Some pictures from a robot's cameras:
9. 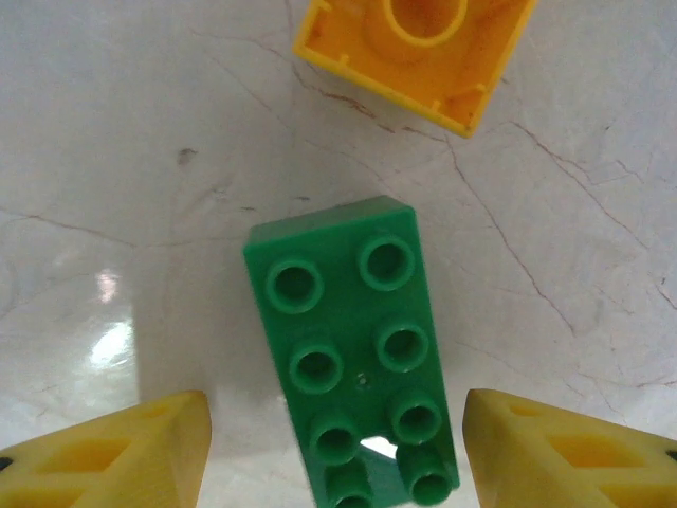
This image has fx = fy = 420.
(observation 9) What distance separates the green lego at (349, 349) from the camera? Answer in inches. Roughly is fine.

3 in.

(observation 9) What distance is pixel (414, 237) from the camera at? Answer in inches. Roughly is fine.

3 in.

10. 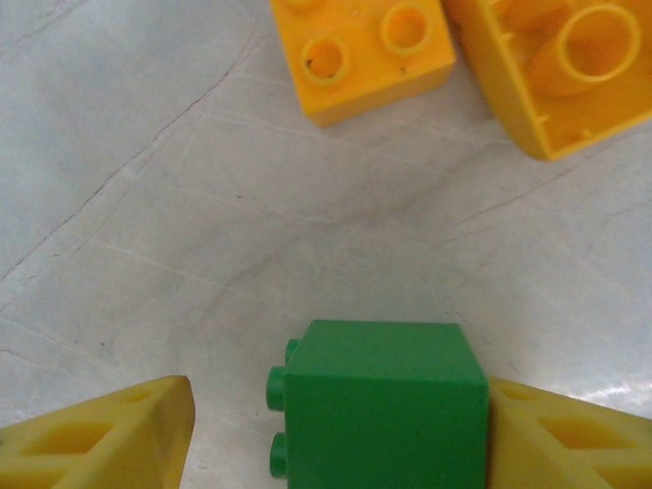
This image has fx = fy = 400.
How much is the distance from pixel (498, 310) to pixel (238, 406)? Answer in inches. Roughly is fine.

3 in.

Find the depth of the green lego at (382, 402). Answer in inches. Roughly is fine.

3 in.

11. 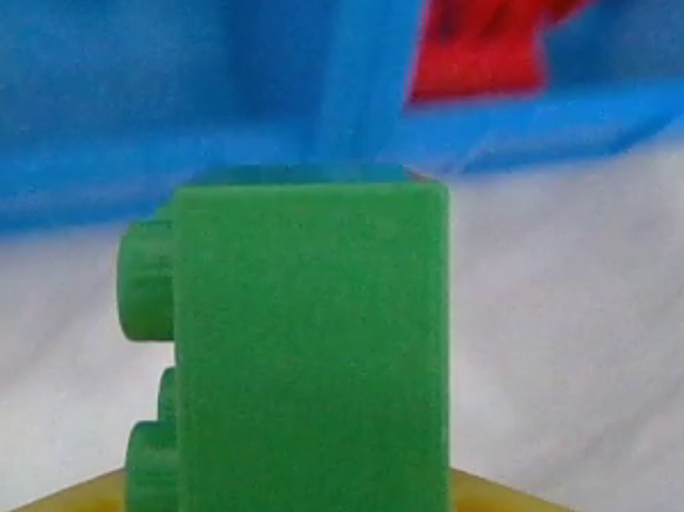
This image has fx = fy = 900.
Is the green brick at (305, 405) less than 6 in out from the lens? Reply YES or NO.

YES.

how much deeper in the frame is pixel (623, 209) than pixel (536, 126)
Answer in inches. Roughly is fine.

3 in.

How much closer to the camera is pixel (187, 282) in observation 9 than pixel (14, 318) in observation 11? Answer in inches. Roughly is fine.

7 in.

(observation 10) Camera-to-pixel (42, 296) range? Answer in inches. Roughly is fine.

5 in.

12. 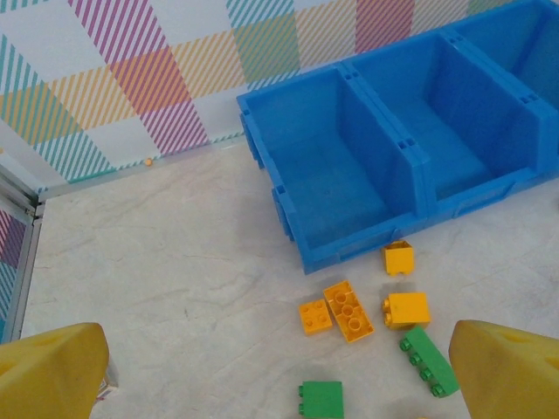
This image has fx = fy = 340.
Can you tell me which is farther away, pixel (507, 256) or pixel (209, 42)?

Pixel (209, 42).

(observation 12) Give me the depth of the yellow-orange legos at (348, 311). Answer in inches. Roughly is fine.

15 in.

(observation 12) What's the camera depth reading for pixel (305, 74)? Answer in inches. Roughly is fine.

18 in.

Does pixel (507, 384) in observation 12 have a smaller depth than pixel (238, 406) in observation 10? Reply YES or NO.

YES.

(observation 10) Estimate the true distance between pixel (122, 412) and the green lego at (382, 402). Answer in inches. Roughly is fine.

2 in.

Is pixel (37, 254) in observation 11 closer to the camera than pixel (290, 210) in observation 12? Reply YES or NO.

YES.

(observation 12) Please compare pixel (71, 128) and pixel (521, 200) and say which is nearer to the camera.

Pixel (521, 200).

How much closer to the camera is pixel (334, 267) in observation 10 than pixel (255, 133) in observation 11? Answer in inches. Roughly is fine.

6 in.

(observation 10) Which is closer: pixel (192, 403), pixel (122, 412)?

Pixel (122, 412).

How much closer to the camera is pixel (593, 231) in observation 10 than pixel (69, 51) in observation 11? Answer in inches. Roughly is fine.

8 in.

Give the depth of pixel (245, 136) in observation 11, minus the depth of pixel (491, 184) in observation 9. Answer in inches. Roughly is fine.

6 in.

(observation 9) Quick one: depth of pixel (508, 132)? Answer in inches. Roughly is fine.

4 in.

